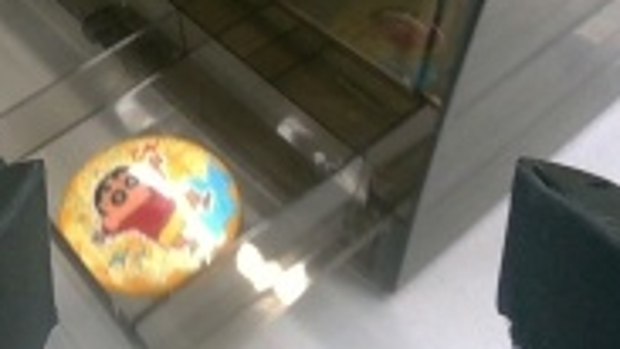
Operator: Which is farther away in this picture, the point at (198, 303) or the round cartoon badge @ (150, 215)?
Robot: the round cartoon badge @ (150, 215)
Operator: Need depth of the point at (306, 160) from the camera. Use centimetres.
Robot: 23 cm
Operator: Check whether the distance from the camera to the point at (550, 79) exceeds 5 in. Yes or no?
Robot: yes
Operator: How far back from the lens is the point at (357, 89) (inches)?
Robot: 6 in
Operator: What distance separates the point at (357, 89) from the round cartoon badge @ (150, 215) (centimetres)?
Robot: 6 cm
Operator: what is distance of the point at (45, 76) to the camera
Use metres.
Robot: 0.25 m
